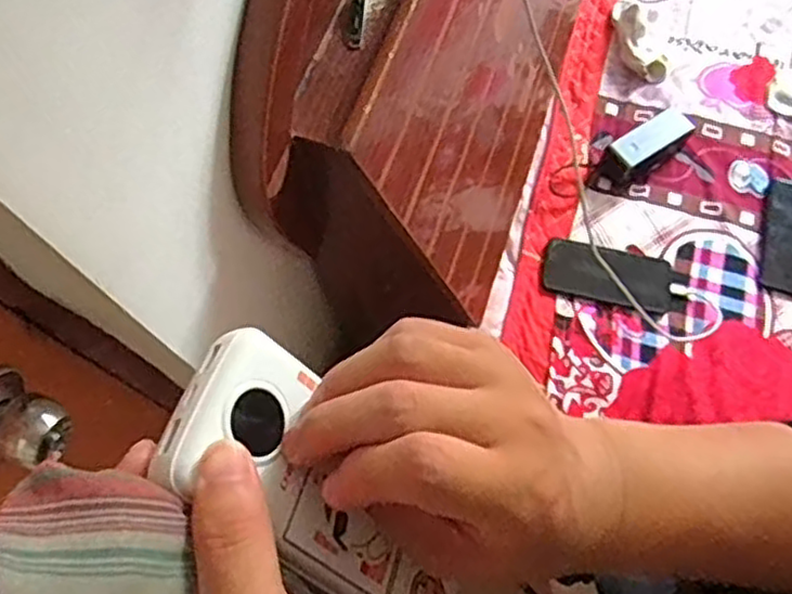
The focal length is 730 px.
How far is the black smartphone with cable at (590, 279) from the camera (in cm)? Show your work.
Edge pixels: (540, 268), (684, 298)
Real size ≈ 19.5 cm
Size in the image = √((684 - 540)² + (298 - 268)²) = 147 px
Depth = focal length · real size / size in the image = 730 · 19.5 / 147 = 96.8 cm
